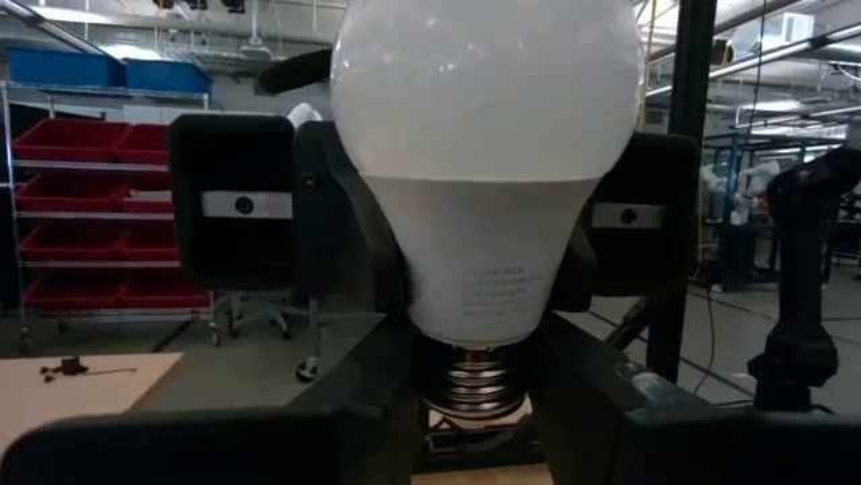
Query: Fingertips to the white lightbulb, what's the distance? Roughly is fine. Reply in plain English.
Result: The fingertips are 6 cm from the white lightbulb.
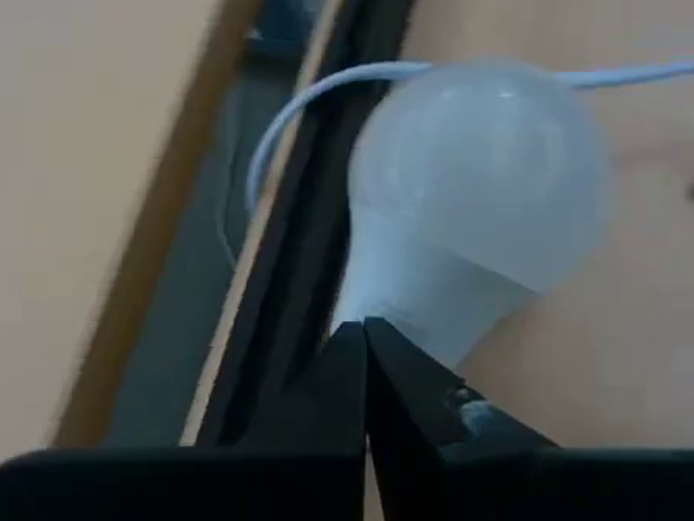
Query: Fingertips to the white pear-shaped lightbulb, what's the distance? Roughly is fine. Reply in plain English.
Result: The fingertips are 4 cm from the white pear-shaped lightbulb.
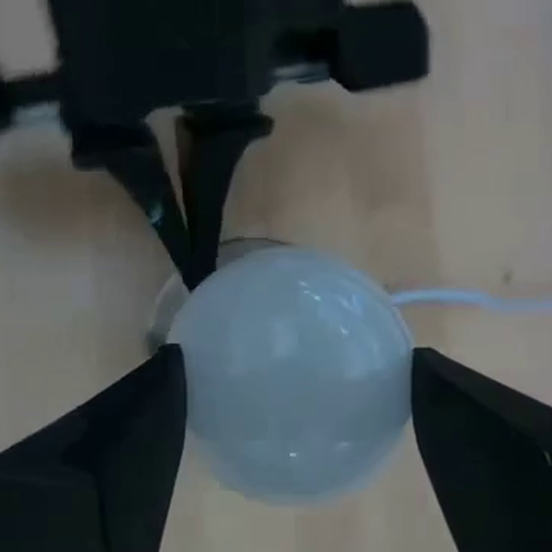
Query: Fingertips to the white bulb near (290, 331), what's the distance? Roughly is fine. Reply in plain English.
Result: The fingertips are 1 cm from the white bulb.
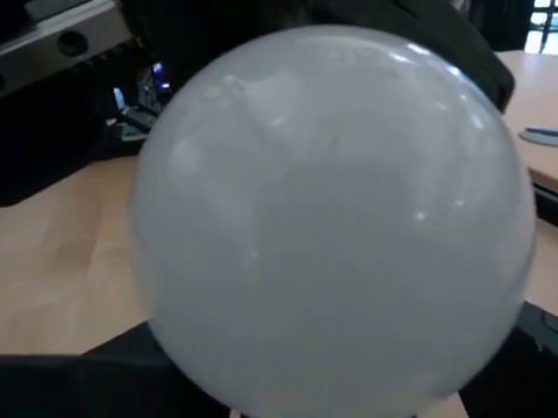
Query: Fingertips to the bulb, what's the distance? Roughly is fine. Reply in plain English.
Result: The fingertips are 6 cm from the bulb.
